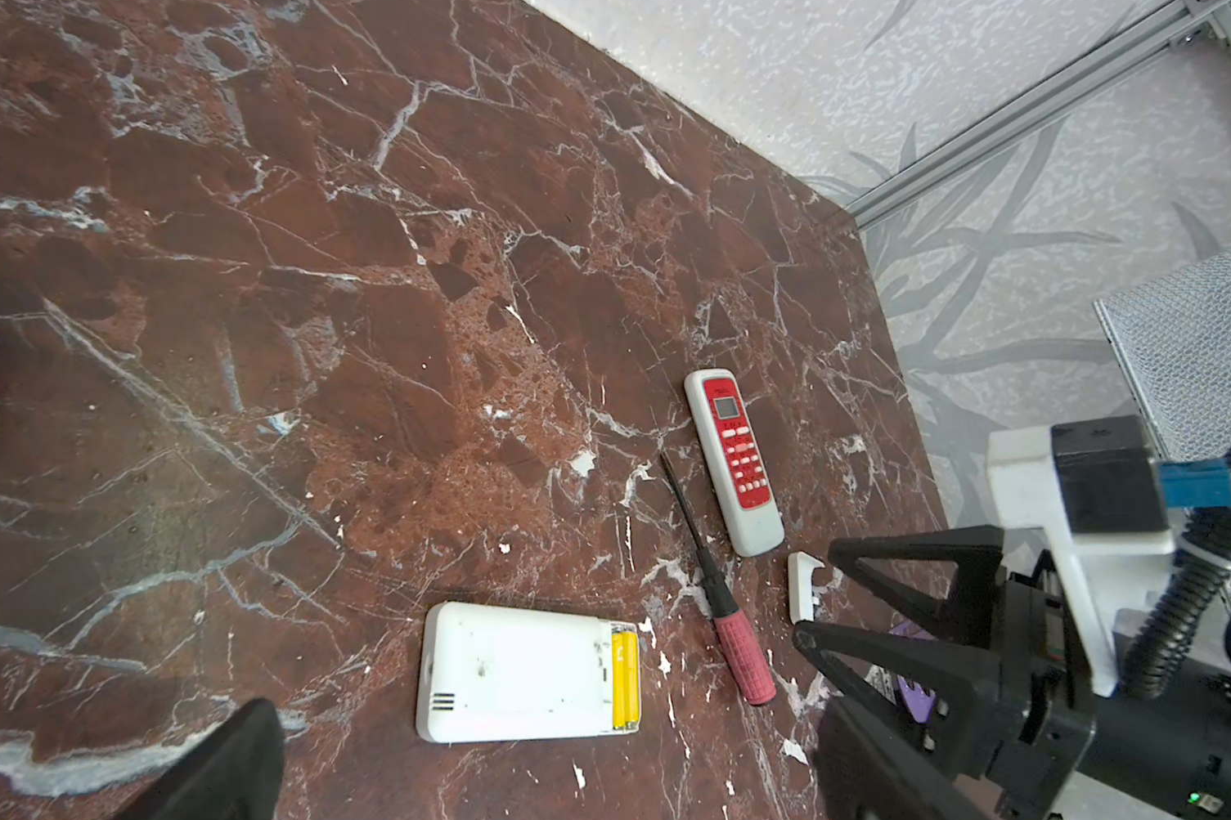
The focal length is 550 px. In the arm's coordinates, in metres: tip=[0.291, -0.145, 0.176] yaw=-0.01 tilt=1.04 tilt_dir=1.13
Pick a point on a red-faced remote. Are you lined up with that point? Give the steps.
Red-faced remote: at (734, 458)
Where the gripper would land, going straight down: (298, 711)
Gap right in the image ≈ 0.275 m
Gap up in the image ≈ 0.153 m
Image right, in the arm's axes = (cos(yaw), sin(yaw)) = (cos(-0.01), sin(-0.01)) = (1.000, -0.010)
Image up, in the arm's axes = (-sin(yaw), cos(yaw)) = (0.010, 1.000)
Move = gap right * image right + gap up * image up = 0.275 * (1.000, -0.010) + 0.153 * (0.010, 1.000) = (0.277, 0.150) m
New position = tip + move = (0.291, -0.145) + (0.277, 0.150) = (0.568, 0.005) m
Distance to move = sqrt(0.277^2 + 0.150^2) = 0.315 m
Lined up (within 0.02 m)? 0.315 >= 0.02, so no
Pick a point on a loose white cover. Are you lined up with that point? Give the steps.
Loose white cover: at (804, 589)
Where the gripper would land, going straight down: (298, 711)
Gap right in the image ≈ 0.359 m
Gap up in the image ≈ 0.073 m
Image right, in the arm's axes = (cos(yaw), sin(yaw)) = (cos(-0.01), sin(-0.01)) = (1.000, -0.010)
Image up, in the arm's axes = (-sin(yaw), cos(yaw)) = (0.010, 1.000)
Move = gap right * image right + gap up * image up = 0.359 * (1.000, -0.010) + 0.073 * (0.010, 1.000) = (0.360, 0.069) m
New position = tip + move = (0.291, -0.145) + (0.360, 0.069) = (0.651, -0.076) m
Distance to move = sqrt(0.360^2 + 0.069^2) = 0.367 m
Lined up (within 0.02 m)? 0.367 >= 0.02, so no
